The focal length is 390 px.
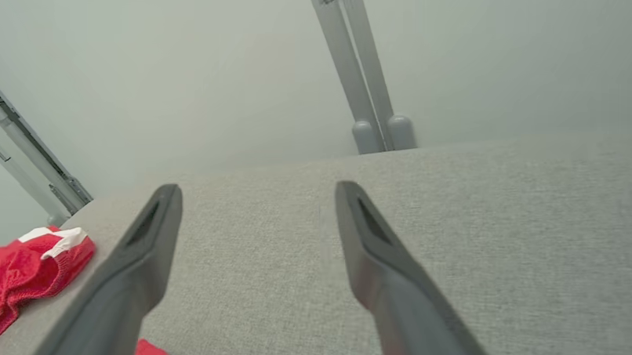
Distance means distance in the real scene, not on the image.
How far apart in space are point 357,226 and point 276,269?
261mm

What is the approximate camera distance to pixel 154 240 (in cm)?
8.4

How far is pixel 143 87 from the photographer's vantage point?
86.0cm

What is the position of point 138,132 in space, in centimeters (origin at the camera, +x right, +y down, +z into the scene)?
(-47.1, -12.1, 96.6)

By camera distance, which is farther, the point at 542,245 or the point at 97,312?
the point at 542,245

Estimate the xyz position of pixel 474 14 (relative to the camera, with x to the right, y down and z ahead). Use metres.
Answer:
(0.227, -0.238, 0.598)

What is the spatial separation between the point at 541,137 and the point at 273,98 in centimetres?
51.1

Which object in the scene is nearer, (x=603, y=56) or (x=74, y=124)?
(x=603, y=56)

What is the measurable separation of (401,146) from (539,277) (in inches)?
20.45

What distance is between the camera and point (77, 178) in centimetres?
120.2

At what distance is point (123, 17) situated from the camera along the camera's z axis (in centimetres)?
74.8

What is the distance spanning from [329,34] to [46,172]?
1.055m

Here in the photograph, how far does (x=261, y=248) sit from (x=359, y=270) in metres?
0.293

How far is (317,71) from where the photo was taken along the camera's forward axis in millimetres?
724

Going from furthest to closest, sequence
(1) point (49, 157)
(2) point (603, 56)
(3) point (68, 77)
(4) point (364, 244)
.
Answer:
(1) point (49, 157), (3) point (68, 77), (2) point (603, 56), (4) point (364, 244)

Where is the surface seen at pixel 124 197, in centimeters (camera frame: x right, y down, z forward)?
(-31.6, 3.5, 59.9)

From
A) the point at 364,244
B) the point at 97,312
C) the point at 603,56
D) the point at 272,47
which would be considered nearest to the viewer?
the point at 97,312

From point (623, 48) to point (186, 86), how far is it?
0.742 metres

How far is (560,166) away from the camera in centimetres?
34.6

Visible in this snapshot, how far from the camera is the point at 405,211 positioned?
0.355 metres

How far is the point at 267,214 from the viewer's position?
1.364 feet

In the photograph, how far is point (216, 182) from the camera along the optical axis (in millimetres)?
524

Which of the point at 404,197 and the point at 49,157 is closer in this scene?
the point at 404,197
